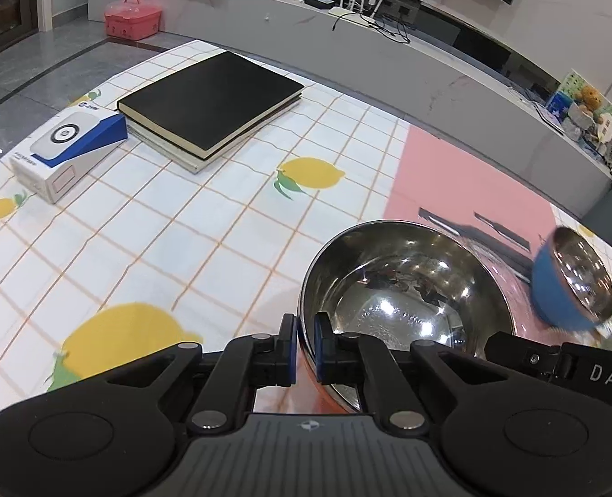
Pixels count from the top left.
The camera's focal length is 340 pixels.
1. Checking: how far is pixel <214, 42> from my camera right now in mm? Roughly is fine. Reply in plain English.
The camera is separated from pixel <214, 42> by 1394 mm.
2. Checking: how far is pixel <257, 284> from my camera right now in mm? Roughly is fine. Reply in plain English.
The camera is separated from pixel <257, 284> by 259 mm.
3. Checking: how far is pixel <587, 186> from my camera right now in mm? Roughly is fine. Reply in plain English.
The camera is separated from pixel <587, 186> by 1204 mm.
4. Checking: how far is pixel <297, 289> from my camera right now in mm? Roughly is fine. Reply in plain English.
The camera is separated from pixel <297, 289> by 265 mm.
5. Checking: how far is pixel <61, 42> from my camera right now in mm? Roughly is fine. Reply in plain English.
The camera is separated from pixel <61, 42> by 1241 mm.
